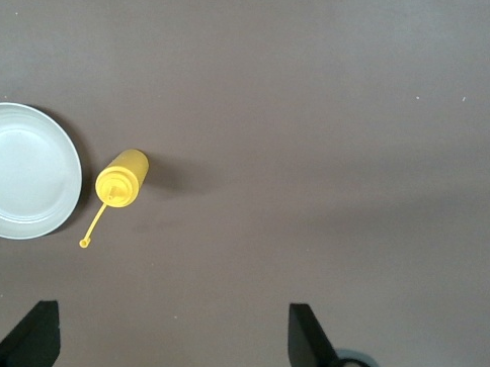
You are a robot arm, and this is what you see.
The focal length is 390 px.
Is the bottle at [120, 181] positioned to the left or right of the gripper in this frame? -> left
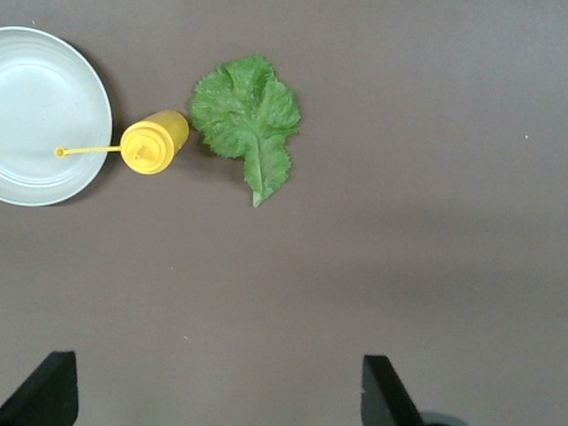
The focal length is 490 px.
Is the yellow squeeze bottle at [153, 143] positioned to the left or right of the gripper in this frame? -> left
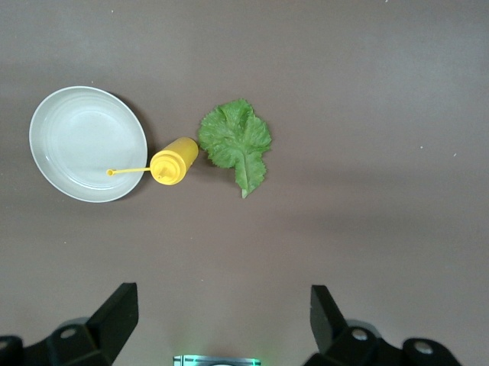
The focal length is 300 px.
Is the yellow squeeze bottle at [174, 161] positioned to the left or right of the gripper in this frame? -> left
